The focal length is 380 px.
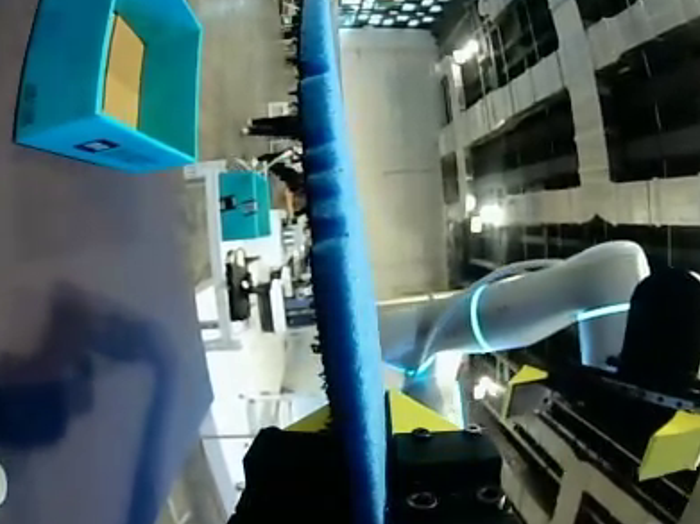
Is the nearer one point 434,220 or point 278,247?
point 278,247

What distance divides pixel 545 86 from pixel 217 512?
25.053 ft

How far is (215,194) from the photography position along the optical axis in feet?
4.781

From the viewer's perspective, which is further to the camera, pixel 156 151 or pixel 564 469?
pixel 564 469

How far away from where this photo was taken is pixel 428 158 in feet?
27.500

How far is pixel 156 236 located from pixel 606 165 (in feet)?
19.589

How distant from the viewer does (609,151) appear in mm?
4565

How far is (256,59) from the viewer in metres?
5.856

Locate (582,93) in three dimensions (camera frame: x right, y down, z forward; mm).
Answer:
(3714, -2703, 4816)

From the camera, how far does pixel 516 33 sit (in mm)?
6176

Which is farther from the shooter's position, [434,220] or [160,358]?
[434,220]

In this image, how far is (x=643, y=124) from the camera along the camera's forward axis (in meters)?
3.950

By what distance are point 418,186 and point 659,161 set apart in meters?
5.356

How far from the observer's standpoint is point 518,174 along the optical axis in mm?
6986

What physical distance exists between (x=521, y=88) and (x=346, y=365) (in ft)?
25.567

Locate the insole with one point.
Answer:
[339, 240]

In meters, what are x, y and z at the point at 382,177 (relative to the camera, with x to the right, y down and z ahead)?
(0.711, -1.880, 8.311)

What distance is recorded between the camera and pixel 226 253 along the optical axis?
1554mm
